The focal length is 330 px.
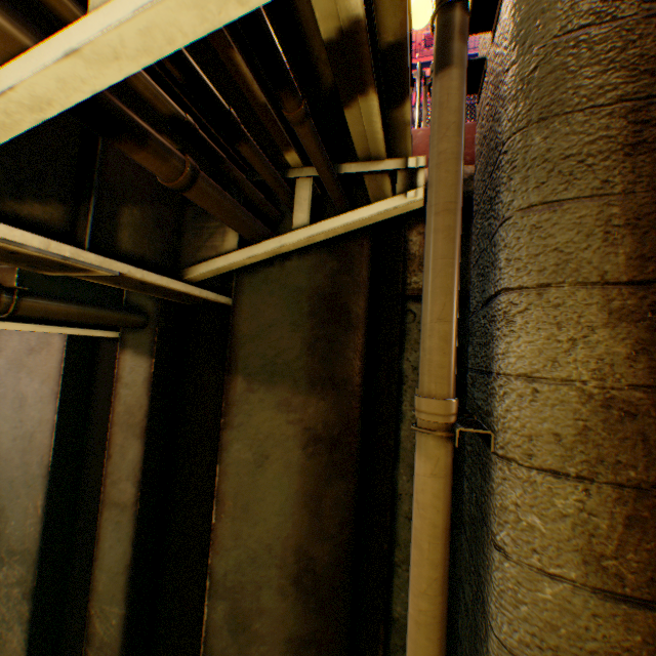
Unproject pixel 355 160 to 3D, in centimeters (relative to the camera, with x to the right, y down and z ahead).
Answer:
(26, -158, 310)

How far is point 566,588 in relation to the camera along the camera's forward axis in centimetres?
133

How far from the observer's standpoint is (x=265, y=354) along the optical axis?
3.35m

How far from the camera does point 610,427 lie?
1321mm

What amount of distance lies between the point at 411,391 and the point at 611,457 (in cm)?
248

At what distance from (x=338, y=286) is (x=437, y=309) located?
1.50 m

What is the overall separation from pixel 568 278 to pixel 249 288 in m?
2.77

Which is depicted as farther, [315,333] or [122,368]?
[122,368]

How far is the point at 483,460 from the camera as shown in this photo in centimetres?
187

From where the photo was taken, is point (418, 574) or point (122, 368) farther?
point (122, 368)

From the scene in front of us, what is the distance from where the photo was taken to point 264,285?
11.2ft

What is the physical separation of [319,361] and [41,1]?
270cm

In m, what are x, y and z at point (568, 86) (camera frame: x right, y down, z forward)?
(1.10, -1.10, 1.50)

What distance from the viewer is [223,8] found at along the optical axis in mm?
1026

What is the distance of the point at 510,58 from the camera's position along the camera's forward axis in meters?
1.72

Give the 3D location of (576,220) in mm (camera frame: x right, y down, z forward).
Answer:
(1087, -468, 1435)

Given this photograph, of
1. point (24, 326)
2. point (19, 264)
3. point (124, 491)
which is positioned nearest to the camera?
point (19, 264)

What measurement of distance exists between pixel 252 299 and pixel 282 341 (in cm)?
56

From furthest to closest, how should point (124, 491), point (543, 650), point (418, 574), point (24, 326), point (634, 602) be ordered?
point (124, 491)
point (24, 326)
point (418, 574)
point (543, 650)
point (634, 602)

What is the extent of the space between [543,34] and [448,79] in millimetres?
497

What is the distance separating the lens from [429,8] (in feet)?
11.6

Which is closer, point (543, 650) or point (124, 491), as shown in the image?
point (543, 650)

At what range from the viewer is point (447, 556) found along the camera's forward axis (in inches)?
69.9
